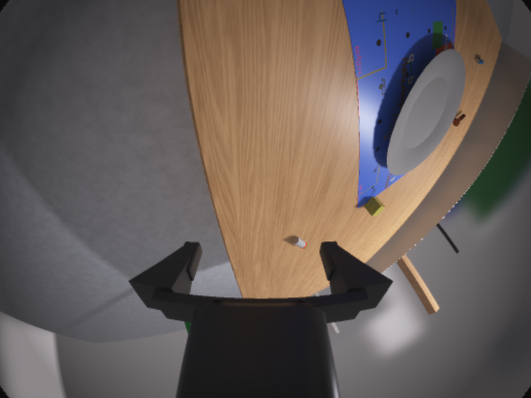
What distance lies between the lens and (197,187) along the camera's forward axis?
98.1cm

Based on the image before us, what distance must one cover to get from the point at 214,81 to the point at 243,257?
0.280 meters

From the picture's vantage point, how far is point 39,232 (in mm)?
638

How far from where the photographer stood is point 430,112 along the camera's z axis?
0.781ft

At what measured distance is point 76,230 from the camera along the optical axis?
2.566 feet

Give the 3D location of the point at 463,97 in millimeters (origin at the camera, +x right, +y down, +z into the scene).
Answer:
(456, -232, 259)

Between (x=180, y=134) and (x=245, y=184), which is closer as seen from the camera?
(x=245, y=184)

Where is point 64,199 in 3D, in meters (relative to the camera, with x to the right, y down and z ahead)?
(-0.976, 0.003, 0.636)

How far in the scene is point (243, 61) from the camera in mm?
116

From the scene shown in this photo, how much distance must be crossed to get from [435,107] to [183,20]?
37.4cm

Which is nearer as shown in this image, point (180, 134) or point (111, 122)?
point (111, 122)

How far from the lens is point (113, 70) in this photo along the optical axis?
434mm

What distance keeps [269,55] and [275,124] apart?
0.199 feet

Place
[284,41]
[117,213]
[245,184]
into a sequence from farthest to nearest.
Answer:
[117,213] > [245,184] > [284,41]

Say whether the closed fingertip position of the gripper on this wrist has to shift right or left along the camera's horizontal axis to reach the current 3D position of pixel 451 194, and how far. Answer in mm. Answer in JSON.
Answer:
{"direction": "right", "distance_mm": 766}

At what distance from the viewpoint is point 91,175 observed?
2.127 feet

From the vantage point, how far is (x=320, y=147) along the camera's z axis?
8.30 inches

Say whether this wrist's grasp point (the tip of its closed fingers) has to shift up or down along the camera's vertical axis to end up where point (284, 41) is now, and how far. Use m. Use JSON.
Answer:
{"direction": "up", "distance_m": 0.144}

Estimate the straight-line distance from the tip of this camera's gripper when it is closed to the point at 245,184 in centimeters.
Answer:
9.5

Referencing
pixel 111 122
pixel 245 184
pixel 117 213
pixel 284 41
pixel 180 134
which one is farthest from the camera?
pixel 117 213

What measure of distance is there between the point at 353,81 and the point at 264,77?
0.301ft

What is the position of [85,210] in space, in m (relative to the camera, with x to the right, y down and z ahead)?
(-0.920, 0.061, 0.743)

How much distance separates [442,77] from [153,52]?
2.471 ft

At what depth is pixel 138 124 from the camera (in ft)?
2.043

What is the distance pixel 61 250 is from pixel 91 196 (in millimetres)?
614

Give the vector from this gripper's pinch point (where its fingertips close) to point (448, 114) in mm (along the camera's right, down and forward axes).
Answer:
(364, -198, 130)
